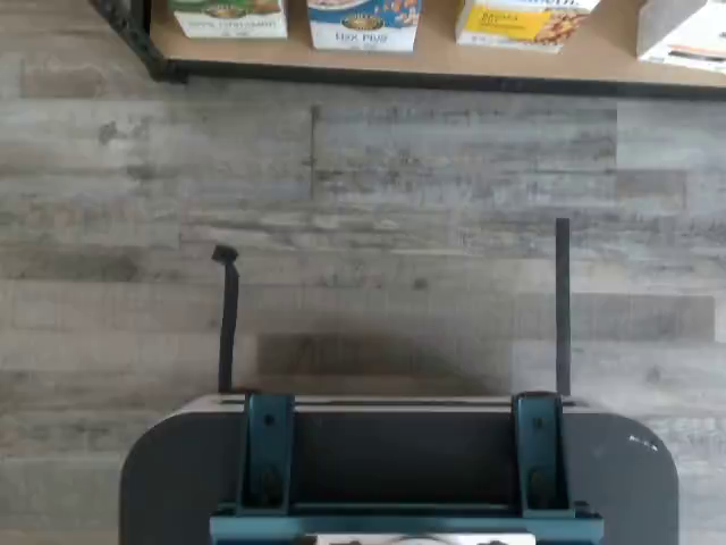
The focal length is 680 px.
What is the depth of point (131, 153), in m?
0.94
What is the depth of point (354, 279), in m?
0.94
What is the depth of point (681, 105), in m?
0.95
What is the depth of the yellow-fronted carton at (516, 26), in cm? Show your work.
Real size ~ 14.0 cm
Opposite edges: (457, 26), (579, 26)
Size in pixels = 579 - 457 = 122 px
Distance from the camera = focal length * real size / size in pixels = 680 * 14.0 / 122 = 78.0 cm
